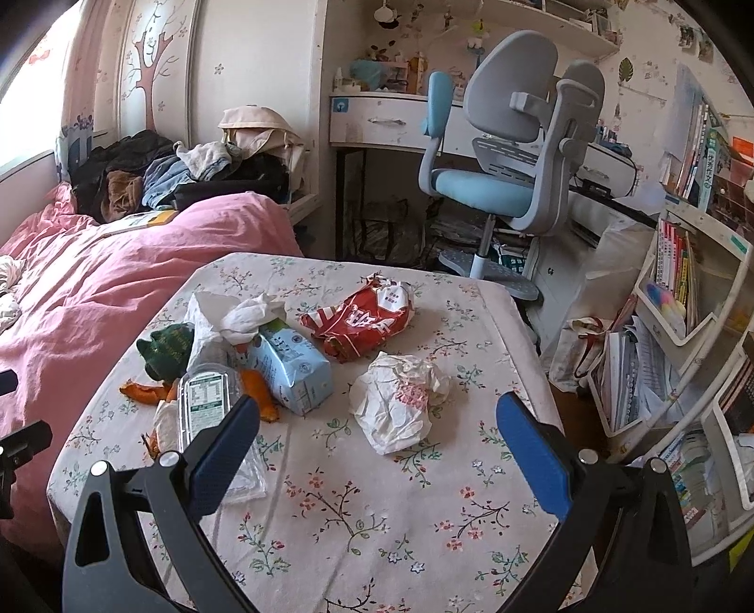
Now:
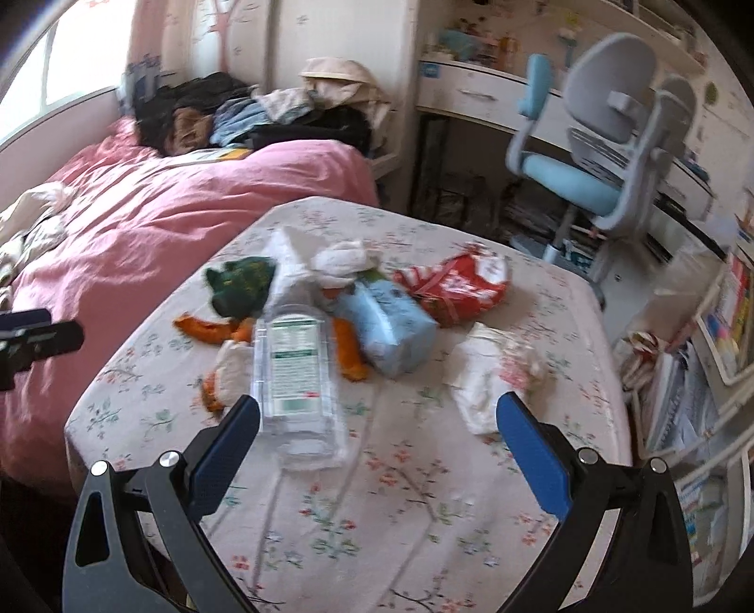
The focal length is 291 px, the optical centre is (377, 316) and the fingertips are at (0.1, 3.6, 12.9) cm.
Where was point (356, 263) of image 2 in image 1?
[259, 317]
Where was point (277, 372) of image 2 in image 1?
[195, 423]
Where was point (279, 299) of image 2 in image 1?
[195, 360]
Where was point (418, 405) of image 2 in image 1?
[328, 435]
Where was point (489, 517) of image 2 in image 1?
[406, 528]
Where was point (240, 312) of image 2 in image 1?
[170, 374]
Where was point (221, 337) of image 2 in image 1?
[158, 398]
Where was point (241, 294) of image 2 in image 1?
[168, 359]
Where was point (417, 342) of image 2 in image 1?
[312, 381]
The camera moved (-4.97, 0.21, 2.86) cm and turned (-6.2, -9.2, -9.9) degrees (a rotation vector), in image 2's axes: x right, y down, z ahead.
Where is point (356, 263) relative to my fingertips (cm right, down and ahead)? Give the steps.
Match in image 1: (259, 317)
Lens distortion: too large to triangulate
Estimated depth ≈ 25.1 cm
Right of the camera ≈ -1.9 cm
Down from the camera ≈ -4.7 cm
From the fingertips = (right, down, depth) - fingertips = (-1.9, -4.7, 25.1) - (0.1, 3.6, 12.9) = (-2.0, -8.3, 12.2) cm
Would closing now pinch that exact spot? no
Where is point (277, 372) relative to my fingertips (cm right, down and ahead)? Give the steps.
Match in image 1: (195, 423)
Lens distortion: too large to triangulate
Estimated depth ≈ 15.6 cm
Right of the camera ≈ -5.7 cm
Down from the camera ≈ 3.2 cm
From the fingertips = (right, down, depth) - fingertips = (-5.7, 3.2, 15.6) - (0.1, 3.6, 12.9) = (-5.8, -0.4, 2.7) cm
Would closing now pinch that exact spot? no
